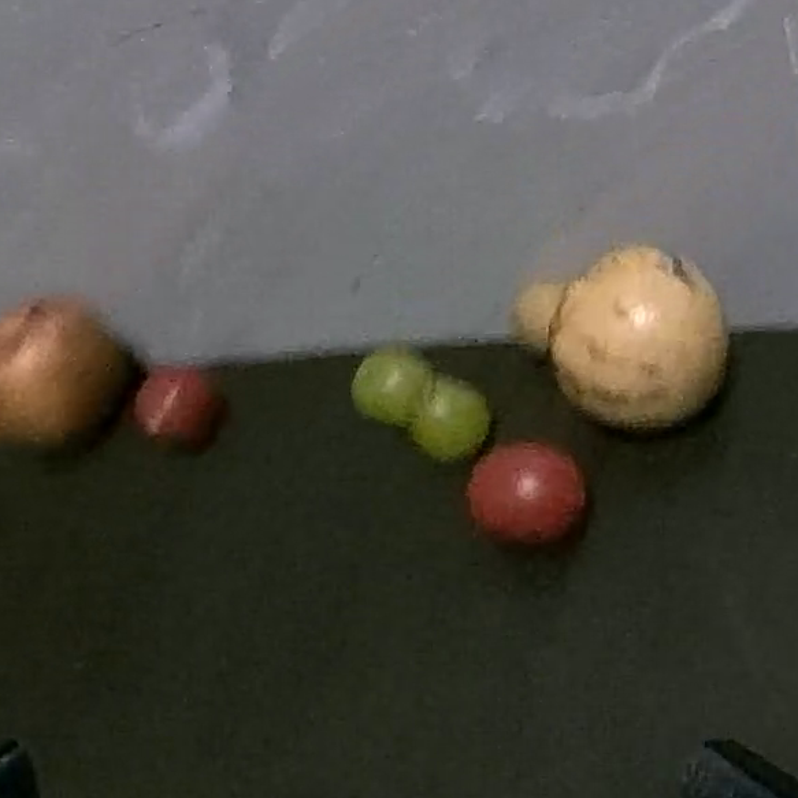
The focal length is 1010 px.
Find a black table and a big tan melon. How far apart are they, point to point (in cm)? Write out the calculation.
Black table: pixel (487, 691), depth ≈ 23.8 cm
Big tan melon: pixel (641, 338), depth ≈ 25.7 cm
Gap across the image ≈ 9.8 cm
Depth gap = 25.7 - 23.8 = 1.9 cm
Distance = √(gap across the image² + depth gap²) = √(9.8² + 1.9²) = 10.0 cm
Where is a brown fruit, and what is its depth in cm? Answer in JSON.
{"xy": [45, 372], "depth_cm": 38.7}
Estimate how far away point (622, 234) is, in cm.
30.4
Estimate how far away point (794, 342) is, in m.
0.278
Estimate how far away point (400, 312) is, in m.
0.366
